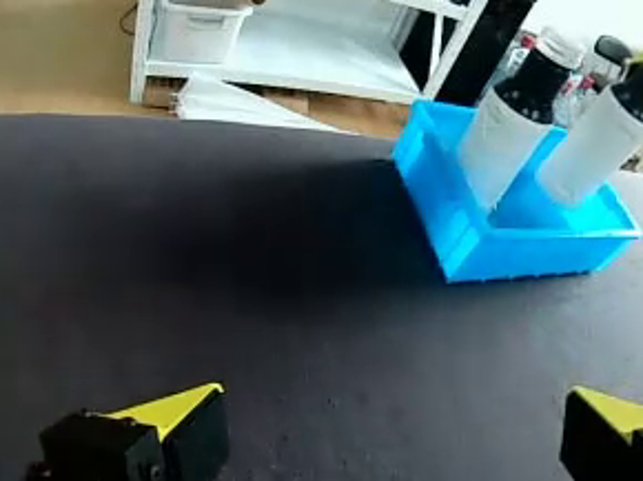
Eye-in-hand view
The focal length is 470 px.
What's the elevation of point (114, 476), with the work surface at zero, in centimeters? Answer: 19.4
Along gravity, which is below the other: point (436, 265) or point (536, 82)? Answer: point (436, 265)
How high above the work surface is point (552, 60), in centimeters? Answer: 18.2
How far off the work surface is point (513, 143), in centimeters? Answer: 10.5
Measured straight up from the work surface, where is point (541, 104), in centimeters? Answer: 14.4
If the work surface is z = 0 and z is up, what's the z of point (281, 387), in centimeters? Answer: 0.0
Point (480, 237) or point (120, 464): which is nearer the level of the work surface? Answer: point (480, 237)
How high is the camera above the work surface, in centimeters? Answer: 27.5
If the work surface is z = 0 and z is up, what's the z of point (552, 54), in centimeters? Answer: 18.5
